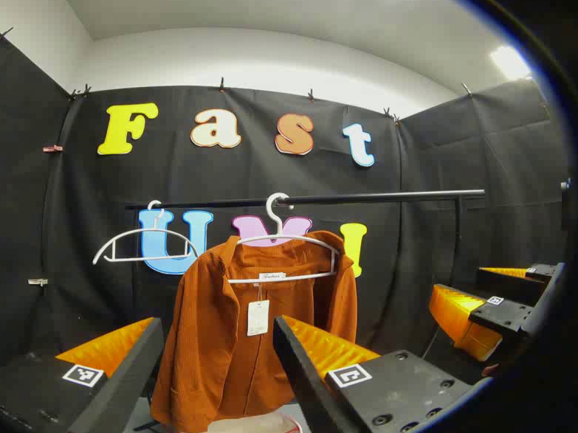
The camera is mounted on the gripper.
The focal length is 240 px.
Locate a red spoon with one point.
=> No red spoon in view, so I can't say.
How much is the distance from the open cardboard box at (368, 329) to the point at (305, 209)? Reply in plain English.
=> I'd need a view that shows the open cardboard box, and this one doesn't.
